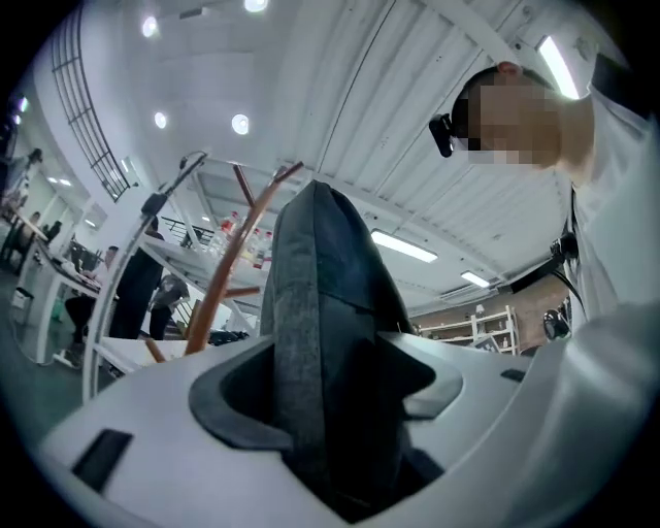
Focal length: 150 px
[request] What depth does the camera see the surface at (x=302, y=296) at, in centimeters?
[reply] Its depth is about 9.7 centimeters.
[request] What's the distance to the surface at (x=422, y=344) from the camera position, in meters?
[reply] Its depth is about 0.079 meters.
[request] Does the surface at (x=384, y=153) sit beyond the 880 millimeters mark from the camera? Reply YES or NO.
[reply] YES
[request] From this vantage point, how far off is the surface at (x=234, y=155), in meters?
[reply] Estimated at 1.377 meters.
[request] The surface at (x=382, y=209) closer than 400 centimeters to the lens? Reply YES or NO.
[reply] YES
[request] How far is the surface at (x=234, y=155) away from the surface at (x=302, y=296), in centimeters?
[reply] roughly 205.6 centimeters
